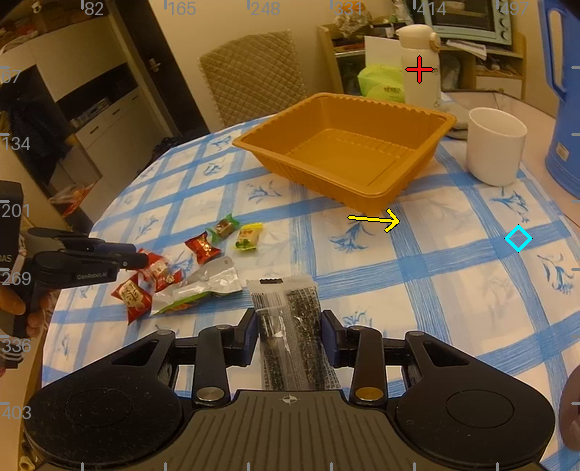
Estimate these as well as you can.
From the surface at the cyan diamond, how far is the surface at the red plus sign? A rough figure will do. Best guess: 12 inches.
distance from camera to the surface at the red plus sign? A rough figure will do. Roughly 13 inches from the viewpoint.
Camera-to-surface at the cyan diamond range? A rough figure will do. About 9 inches from the camera.
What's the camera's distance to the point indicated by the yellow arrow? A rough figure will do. Close to 11 inches.
